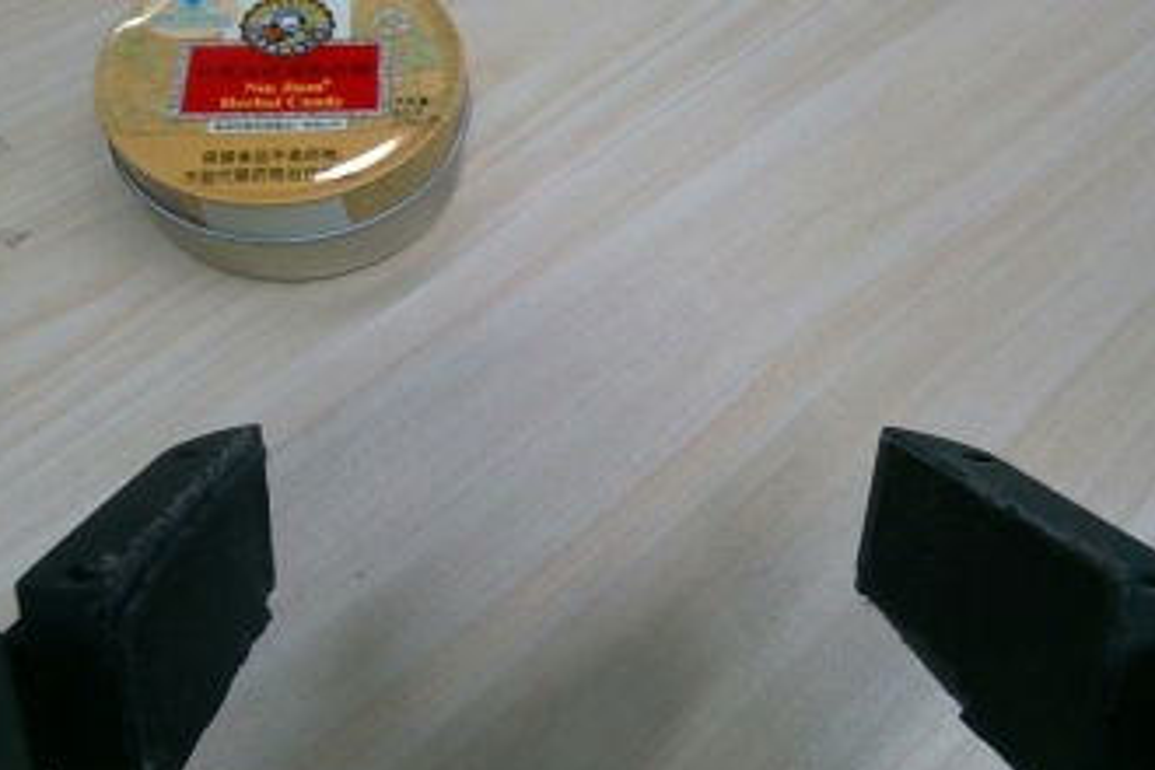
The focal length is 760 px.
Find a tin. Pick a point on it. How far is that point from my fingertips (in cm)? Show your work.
Where the fingertips would meet: at (565, 470), depth ~ 11.4 cm
Tin: at (285, 134), depth ~ 13.7 cm
Ahead = object depth - fingertip depth = 13.7 - 11.4 = 2.3 cm
Right of the fingertips ~ -4.9 cm
Down from the fingertips ~ -5.9 cm
Straight-line distance = sqrt(ahead**2 + right**2 + down**2) = sqrt(2.3**2 + (-4.9)**2 + (-5.9)**2) = 8.0 cm
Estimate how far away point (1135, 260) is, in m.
0.160
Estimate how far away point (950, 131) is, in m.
0.175
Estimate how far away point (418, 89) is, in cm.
14.3
